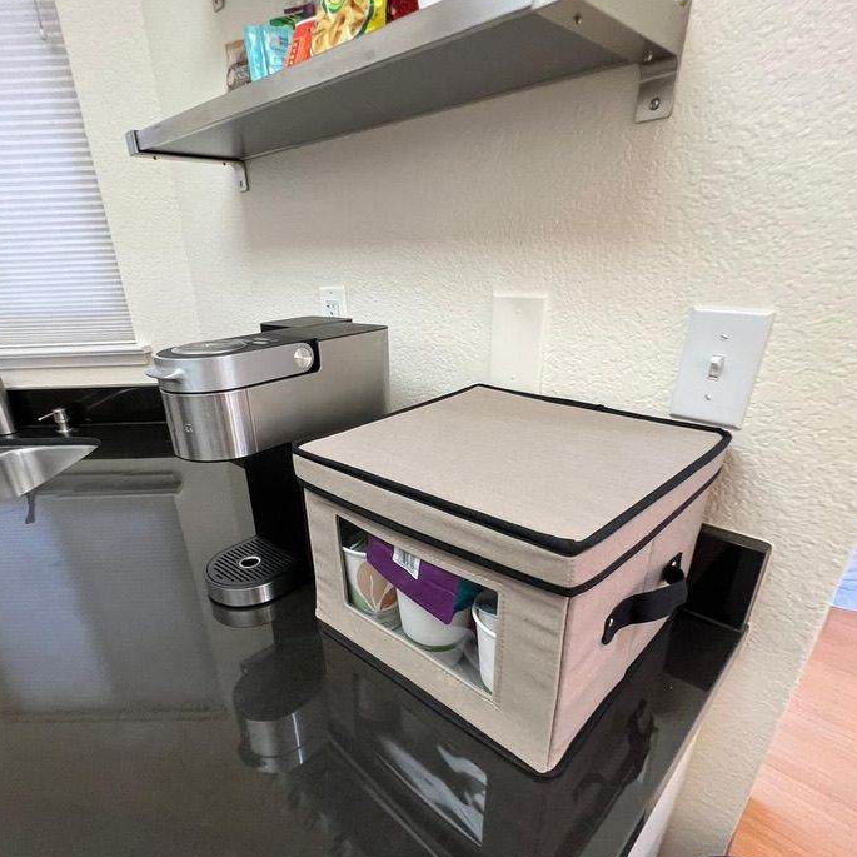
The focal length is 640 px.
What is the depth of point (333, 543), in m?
0.629
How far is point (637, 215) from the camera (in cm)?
63.0
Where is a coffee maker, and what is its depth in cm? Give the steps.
Location: (267, 428)
Opposite edges: (228, 604), (297, 318)
Span in the image = √((297 − 228)² + (604 − 318)²) = 294 px
Physical span ≈ 34.1 cm
Distance = focal length × physical span ÷ span in the image = 640 × 34.1 ÷ 294 = 74.2 cm
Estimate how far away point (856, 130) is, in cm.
50.4
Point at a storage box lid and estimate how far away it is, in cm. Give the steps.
Location: (523, 463)
Opposite edges: (297, 452), (708, 463)
Span in the image = √((708 − 297)² + (463 − 452)²) = 411 px
Physical span ≈ 36.0 cm
Distance = focal length × physical span ÷ span in the image = 640 × 36.0 ÷ 411 = 56.1 cm
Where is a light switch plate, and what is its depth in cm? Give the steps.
Location: (720, 364)
Opposite edges: (698, 419), (742, 310)
Span in the image = √((742 − 698)² + (419 − 310)²) = 118 px
Physical span ≈ 11.3 cm
Distance = focal length × physical span ÷ span in the image = 640 × 11.3 ÷ 118 = 61.3 cm
